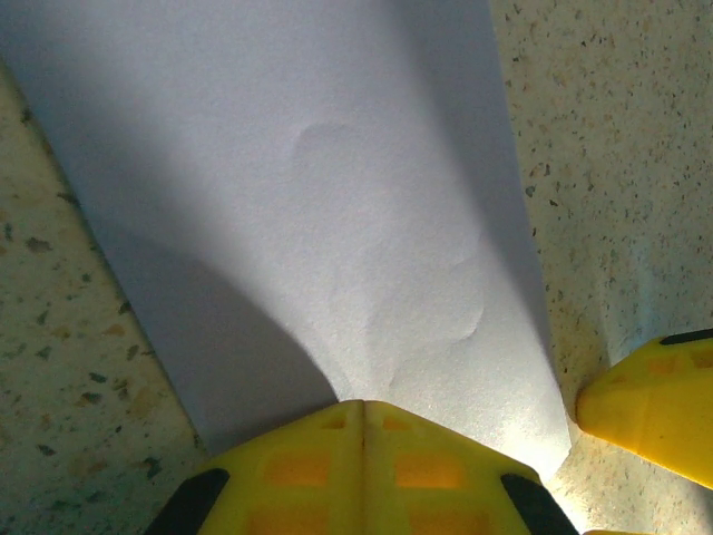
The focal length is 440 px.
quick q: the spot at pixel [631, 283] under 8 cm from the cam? no
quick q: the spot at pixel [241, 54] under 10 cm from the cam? yes
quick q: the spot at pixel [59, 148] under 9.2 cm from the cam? yes
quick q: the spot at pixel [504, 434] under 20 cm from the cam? yes
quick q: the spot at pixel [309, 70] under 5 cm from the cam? no
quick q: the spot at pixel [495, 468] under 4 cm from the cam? no
